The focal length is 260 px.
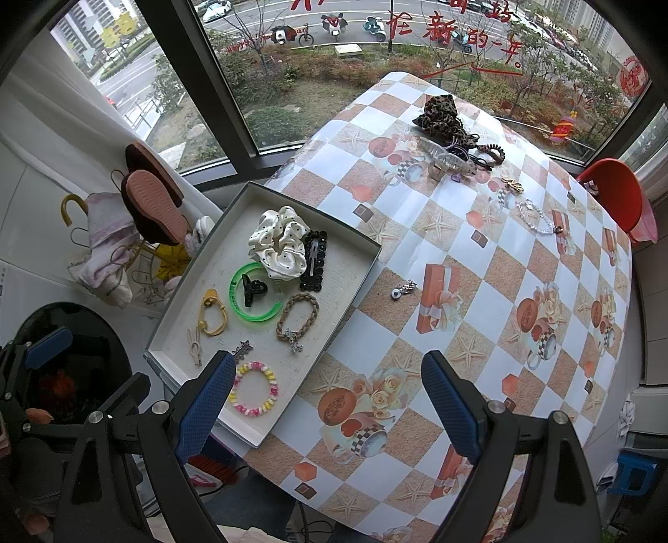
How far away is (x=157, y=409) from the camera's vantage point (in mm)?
70

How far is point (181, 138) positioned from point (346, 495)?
6.532ft

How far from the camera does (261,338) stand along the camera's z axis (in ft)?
1.045

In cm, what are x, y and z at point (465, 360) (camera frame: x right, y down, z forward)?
(18.2, 9.9, 29.3)

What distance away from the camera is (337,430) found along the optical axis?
0.944 ft

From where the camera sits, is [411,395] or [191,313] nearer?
[411,395]

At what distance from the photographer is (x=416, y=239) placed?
338 millimetres

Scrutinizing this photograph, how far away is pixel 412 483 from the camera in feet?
0.842

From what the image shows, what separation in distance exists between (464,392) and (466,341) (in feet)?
0.842

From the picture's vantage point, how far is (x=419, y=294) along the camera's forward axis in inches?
12.59

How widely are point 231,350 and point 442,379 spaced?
0.288 m

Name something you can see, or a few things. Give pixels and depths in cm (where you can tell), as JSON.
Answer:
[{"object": "window glass", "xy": [471, 31]}, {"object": "shallow grey cardboard tray", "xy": [367, 267], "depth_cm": 33.1}]

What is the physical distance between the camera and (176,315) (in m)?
0.333

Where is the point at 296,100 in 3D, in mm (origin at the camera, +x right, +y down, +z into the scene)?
(-139, -827, 929)

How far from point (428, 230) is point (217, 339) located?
331 millimetres

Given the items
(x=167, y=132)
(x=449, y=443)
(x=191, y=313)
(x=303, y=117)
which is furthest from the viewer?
(x=167, y=132)

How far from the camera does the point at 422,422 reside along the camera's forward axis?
279mm

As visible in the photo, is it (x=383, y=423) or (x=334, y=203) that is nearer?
(x=383, y=423)
